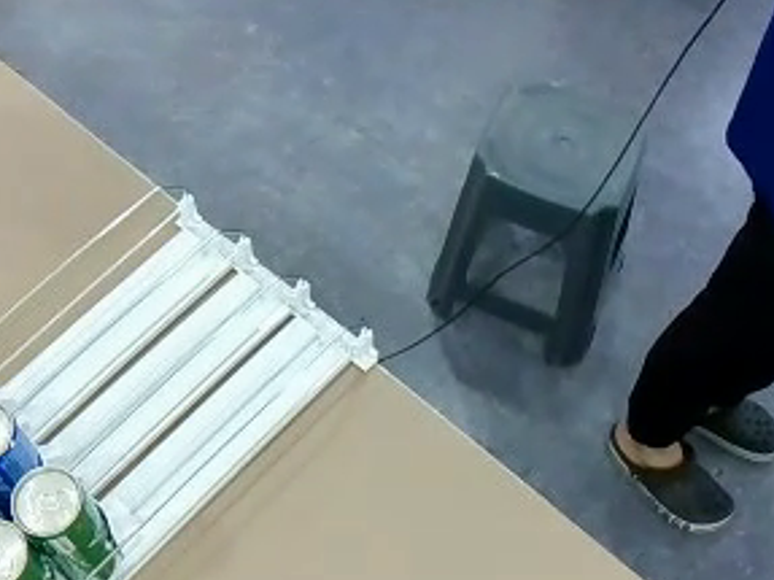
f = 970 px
Give your best guess for how wide the green can located at (x=63, y=522) is.
a) 0.02 metres
b) 0.05 metres
Answer: b
Quick one: depth of the green can located at (x=63, y=522)?
a) 0.29 metres
b) 0.19 metres
c) 0.64 metres
d) 0.43 metres
Answer: c
